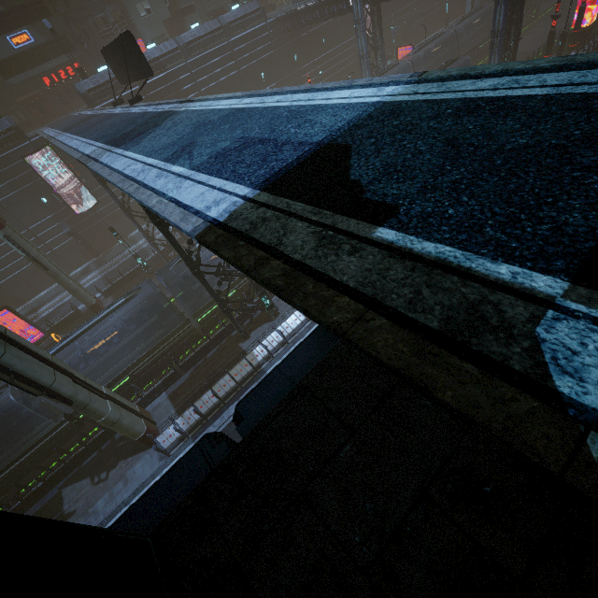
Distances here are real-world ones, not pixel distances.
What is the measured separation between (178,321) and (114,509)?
34.1 feet

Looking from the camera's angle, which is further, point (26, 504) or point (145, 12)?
point (145, 12)

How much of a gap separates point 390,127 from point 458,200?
2.14 metres

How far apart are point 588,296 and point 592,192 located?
109 cm

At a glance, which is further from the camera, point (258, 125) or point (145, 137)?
point (145, 137)

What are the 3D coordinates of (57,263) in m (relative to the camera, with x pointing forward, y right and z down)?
(33.47, -27.04, -4.03)

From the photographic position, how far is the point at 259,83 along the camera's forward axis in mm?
39438

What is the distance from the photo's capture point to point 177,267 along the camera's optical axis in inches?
1070

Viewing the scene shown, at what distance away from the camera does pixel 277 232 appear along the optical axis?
3.30 metres

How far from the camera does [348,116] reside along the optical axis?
198 inches

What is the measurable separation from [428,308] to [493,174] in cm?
170

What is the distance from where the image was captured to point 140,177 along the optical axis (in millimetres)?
6684

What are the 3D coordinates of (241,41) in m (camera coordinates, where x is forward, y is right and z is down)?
(35.97, -6.91, -30.97)

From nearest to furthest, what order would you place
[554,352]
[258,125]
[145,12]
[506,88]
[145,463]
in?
[554,352]
[506,88]
[258,125]
[145,463]
[145,12]

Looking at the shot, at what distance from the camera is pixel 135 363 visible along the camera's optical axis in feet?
58.7

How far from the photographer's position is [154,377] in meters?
19.4

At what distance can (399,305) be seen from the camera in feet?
7.11

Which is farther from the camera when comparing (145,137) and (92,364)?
(92,364)

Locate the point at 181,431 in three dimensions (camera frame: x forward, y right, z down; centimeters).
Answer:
(1530, -600, 676)

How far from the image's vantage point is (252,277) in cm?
296

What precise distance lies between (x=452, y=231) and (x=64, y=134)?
2584cm

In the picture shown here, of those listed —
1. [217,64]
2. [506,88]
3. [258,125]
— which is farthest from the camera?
[217,64]

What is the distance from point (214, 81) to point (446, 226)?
43.7 metres
